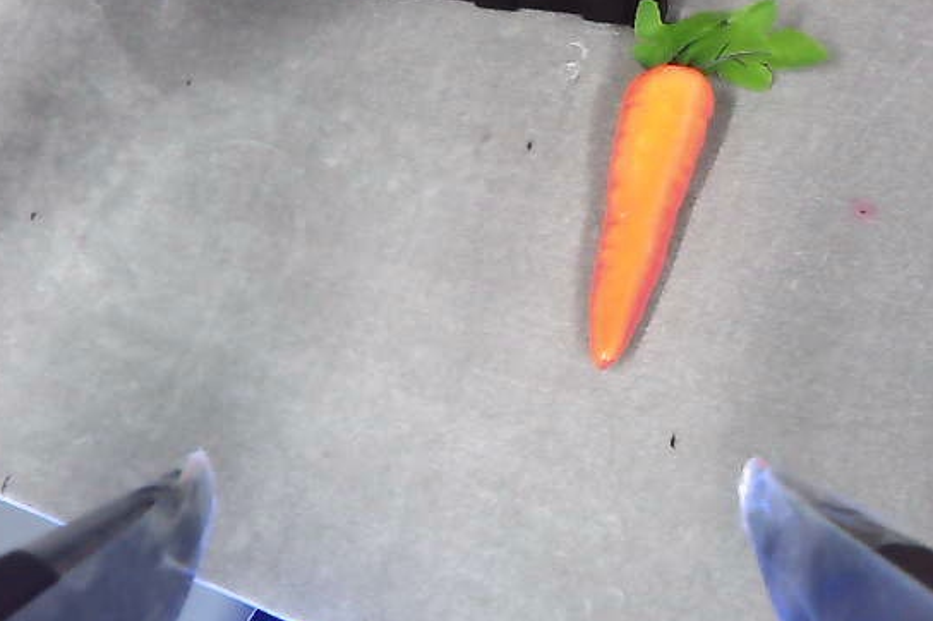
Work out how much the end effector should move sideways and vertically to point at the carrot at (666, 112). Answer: 3.2 inches to the right, 1.5 inches up
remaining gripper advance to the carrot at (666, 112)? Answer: roughly 9.4 inches
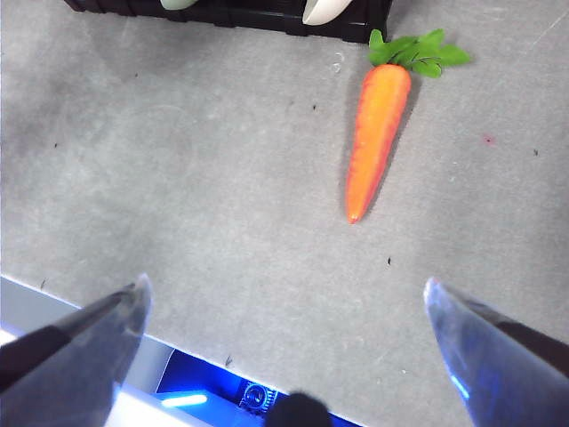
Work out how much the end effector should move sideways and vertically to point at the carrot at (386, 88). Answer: 3.2 inches to the right, 1.8 inches up
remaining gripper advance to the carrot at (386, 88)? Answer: roughly 9.4 inches
